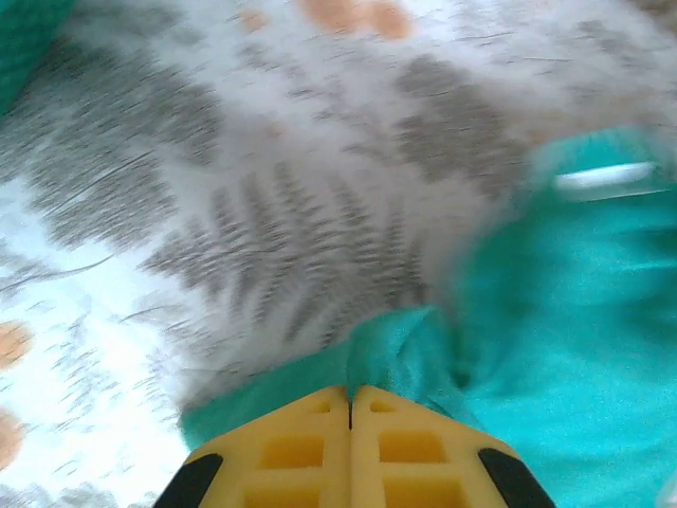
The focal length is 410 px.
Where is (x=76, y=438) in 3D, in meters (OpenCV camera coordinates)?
(-0.116, 0.080, 0.178)

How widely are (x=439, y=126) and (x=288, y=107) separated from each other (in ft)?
0.342

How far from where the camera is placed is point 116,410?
18.5cm

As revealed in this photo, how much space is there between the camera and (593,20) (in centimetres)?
35.6

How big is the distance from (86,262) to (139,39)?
0.117 metres

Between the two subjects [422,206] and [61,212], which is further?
[422,206]

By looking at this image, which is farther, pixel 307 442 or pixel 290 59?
pixel 290 59

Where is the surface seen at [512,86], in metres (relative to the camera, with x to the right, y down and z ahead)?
(0.128, -0.127, 0.308)

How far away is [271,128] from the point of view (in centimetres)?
23.1

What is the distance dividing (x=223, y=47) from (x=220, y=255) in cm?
11.7

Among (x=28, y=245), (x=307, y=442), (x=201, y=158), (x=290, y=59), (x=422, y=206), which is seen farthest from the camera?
(x=422, y=206)

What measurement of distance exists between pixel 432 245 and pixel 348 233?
0.057 meters

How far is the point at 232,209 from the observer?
0.217m

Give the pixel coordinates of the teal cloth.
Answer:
(550, 318)

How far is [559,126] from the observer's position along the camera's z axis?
0.321 m

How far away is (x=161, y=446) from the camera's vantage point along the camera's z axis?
7.48 inches

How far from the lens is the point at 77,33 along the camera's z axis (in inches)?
7.86

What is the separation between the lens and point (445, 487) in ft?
0.189
